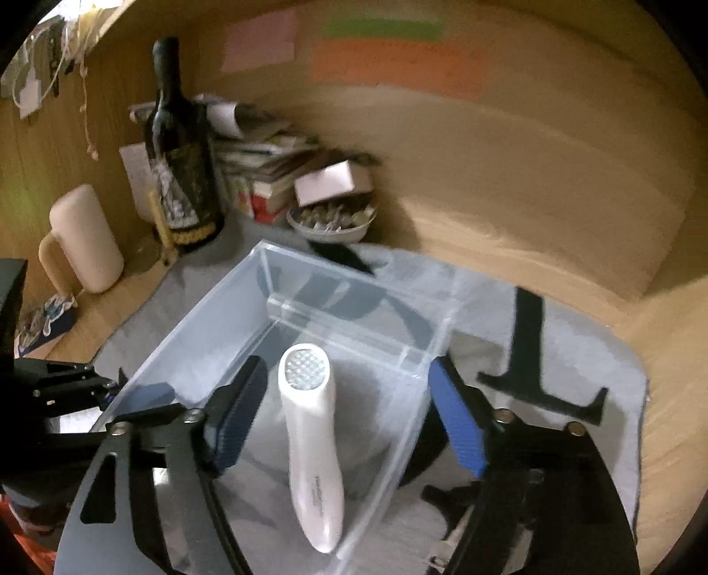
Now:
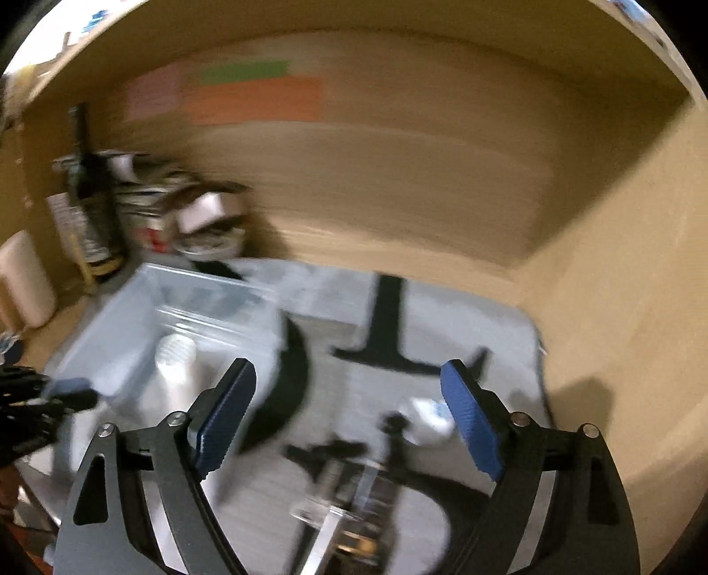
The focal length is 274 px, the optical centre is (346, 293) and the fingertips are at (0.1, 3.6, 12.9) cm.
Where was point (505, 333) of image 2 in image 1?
[624, 375]
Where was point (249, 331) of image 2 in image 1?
[392, 343]
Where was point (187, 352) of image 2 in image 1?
[323, 370]
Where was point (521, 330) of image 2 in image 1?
[636, 374]
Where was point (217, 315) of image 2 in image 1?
[346, 315]
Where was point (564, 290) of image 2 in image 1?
[679, 344]
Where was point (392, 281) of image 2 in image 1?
[531, 297]
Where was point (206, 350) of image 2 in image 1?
[332, 359]
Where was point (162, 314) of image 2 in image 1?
[273, 306]
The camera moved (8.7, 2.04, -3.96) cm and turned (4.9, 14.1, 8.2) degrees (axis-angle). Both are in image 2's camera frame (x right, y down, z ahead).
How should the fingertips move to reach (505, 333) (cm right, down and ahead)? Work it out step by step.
Match in image 1: (624, 375)
Lens distortion: too large to triangulate
Estimated depth ≈ 27.9 cm
Right of the camera ≈ 18.6 cm
Down from the camera ≈ 4.7 cm
From the fingertips = (right, down, depth) - fingertips = (18.6, 4.7, 27.9) - (0.1, 3.6, 12.9) = (18.5, 1.1, 15.0) cm
Between the fingers? no
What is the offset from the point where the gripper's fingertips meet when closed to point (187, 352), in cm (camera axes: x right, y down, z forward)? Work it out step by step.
Match in image 1: (323, 370)
Lens distortion: too large to triangulate
Estimated depth ≈ 20.2 cm
Right of the camera ≈ -13.6 cm
Down from the camera ≈ 5.1 cm
From the fingertips = (right, down, depth) - fingertips = (-13.6, 5.1, 20.2) - (0.1, 3.6, 12.9) = (-13.7, 1.5, 7.3) cm
Between the fingers? no
